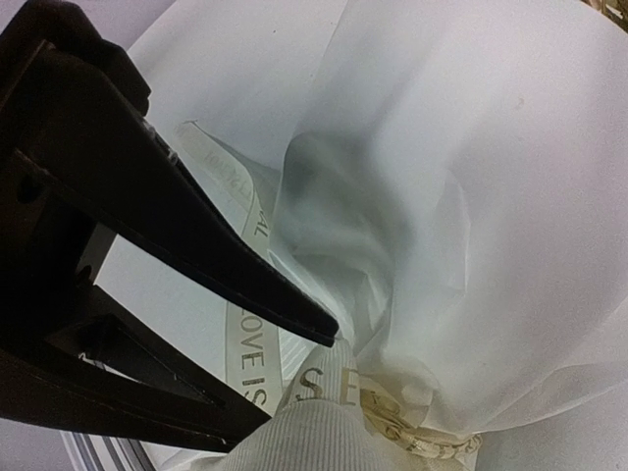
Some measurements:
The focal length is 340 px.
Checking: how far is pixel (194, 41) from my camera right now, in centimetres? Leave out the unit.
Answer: 36.3
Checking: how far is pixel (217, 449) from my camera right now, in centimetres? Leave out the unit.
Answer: 6.5
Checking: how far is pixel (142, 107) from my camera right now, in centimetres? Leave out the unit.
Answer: 9.5
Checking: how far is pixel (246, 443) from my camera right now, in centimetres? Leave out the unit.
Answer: 6.3
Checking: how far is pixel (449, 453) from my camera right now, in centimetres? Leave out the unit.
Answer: 10.3
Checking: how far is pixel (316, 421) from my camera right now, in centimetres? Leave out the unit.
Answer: 6.6
